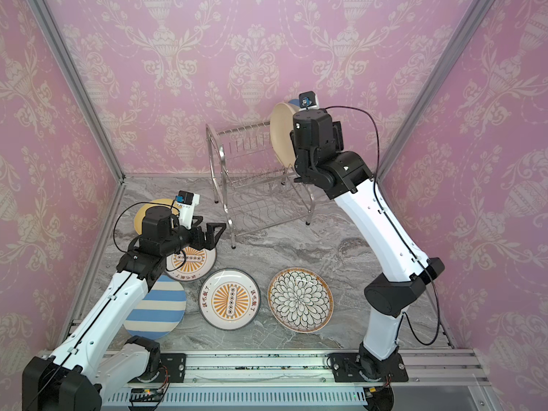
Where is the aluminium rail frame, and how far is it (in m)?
(206, 379), 0.743 m
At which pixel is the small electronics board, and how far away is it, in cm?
(137, 394), 74.6 cm
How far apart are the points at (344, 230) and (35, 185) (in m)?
1.04
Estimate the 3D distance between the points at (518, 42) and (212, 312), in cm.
107.8
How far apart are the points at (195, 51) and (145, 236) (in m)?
0.62
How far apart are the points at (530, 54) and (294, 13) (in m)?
0.58
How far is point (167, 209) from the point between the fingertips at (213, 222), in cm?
18.6
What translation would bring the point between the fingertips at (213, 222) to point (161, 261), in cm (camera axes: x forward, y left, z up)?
-19.5, 9.5, -6.9
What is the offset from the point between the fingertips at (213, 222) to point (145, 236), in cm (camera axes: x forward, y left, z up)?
-18.6, 13.2, -1.7
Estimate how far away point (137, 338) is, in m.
0.69
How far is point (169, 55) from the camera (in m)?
0.87
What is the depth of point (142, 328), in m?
0.83
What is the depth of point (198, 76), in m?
0.93
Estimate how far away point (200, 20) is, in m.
0.80
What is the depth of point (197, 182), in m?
1.22
